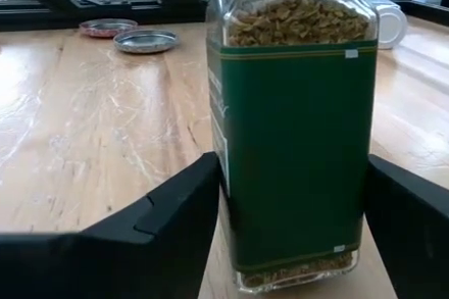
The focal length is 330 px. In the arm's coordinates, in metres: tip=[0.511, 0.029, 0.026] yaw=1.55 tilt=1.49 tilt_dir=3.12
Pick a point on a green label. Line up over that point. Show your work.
Green label: at (291, 148)
Spot straight below the gripper: (290, 171)
Error right in the image: about -0.002 m
Error up in the image: about -0.017 m (as if seen from straight overhead; perspective puts the point's pixel above the landing spot)
Image right, in the arm's axes = (cos(yaw), sin(yaw)) = (cos(1.55), sin(1.55)) = (0.021, 1.000)
Image up, in the arm's axes = (-sin(yaw), cos(yaw)) = (-1.000, 0.021)
Move = error right * image right + error up * image up = -0.002 * (0.021, 1.000) + (-0.017) * (-1.000, 0.021) = (0.017, -0.002) m
Target = tip + move = (0.511, 0.029) + (0.017, -0.002) = (0.528, 0.027) m
Distance to move = sqrt(0.017^2 + (-0.002)^2) = 0.017 m
Lined up before the move (within 0.02 m)? 0.017 < 0.02, so yes
